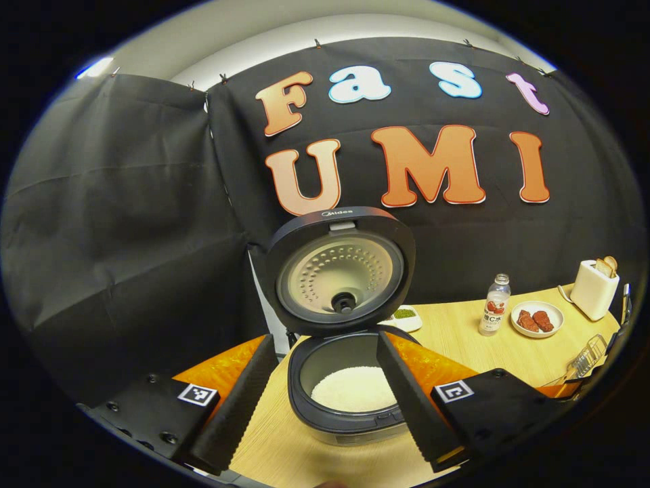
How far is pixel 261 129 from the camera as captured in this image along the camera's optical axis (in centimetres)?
82.8

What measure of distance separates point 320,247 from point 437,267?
1.872 ft

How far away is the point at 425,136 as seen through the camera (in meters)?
0.588

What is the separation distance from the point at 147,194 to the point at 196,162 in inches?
13.74

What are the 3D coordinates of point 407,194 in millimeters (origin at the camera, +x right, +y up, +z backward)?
(275, 187, -663)

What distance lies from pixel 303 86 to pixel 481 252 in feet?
3.361

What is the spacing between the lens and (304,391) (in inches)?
9.55

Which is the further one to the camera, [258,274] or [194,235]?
[258,274]

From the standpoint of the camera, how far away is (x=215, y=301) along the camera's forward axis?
795mm

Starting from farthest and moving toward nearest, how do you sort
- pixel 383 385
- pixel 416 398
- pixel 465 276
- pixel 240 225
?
1. pixel 240 225
2. pixel 465 276
3. pixel 383 385
4. pixel 416 398

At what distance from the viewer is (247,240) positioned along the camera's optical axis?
3.454 ft

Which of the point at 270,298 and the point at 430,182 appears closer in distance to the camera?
the point at 270,298

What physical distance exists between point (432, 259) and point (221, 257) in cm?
85.7

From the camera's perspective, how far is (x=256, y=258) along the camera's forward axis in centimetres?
107.1

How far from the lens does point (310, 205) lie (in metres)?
0.821

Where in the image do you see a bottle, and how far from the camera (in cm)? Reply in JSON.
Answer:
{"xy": [493, 314], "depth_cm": 39.7}

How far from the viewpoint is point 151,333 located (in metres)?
0.458

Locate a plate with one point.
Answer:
(536,333)

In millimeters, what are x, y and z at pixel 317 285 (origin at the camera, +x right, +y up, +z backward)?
(-13, -78, -351)
